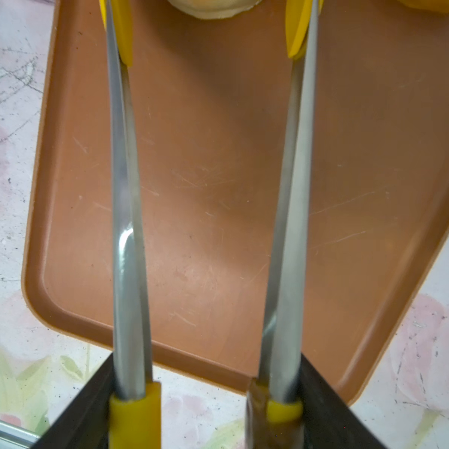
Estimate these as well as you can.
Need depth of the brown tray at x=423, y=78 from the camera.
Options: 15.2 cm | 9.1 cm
15.2 cm
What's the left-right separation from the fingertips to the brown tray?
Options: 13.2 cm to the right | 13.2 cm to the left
13.2 cm to the right
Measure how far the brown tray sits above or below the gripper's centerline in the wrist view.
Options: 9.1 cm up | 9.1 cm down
9.1 cm up
